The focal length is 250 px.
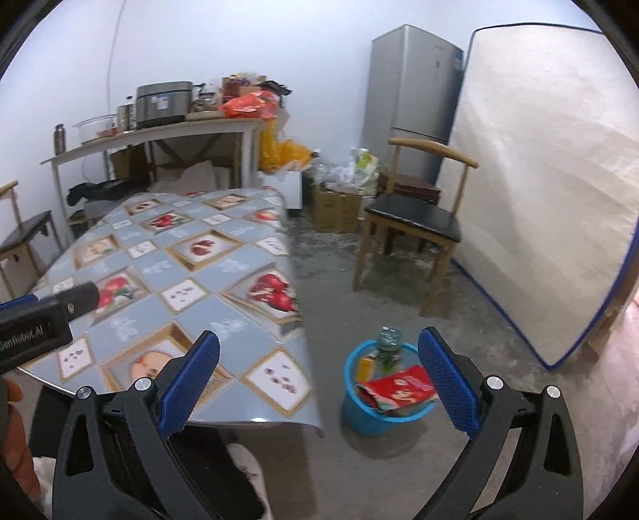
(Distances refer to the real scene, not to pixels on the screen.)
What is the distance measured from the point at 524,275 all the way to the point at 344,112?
1.917 meters

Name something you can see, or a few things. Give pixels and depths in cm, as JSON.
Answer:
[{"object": "blue bin", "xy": [371, 417], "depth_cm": 48.8}, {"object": "wooden chair", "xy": [415, 224], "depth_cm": 86.1}, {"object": "desk", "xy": [168, 280], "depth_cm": 35.6}, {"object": "green bottle", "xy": [389, 343], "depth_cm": 53.7}, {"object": "concrete floor", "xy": [399, 287], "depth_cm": 119.5}, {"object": "red wrapper", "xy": [399, 385], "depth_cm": 53.2}]

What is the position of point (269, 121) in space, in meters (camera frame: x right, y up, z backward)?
(-0.337, 1.019, -1.534)

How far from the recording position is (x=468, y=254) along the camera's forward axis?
134.3 centimetres

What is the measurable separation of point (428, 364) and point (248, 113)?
3.564 ft

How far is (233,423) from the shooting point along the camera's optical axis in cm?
18.5

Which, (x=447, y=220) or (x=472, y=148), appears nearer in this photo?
(x=447, y=220)

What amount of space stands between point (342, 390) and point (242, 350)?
56.1 centimetres

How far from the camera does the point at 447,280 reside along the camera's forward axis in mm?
1288

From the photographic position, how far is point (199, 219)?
1.871ft

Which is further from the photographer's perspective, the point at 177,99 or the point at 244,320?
the point at 177,99

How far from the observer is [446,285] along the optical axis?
1.247m

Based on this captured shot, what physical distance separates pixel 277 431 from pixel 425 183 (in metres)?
1.497

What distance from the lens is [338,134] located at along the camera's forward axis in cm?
202.8

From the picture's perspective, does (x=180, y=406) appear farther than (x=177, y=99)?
No

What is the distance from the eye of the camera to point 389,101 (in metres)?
1.479

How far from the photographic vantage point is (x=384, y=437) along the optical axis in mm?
562

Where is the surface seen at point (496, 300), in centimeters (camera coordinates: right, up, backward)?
(101.3, -20.5, -110.7)
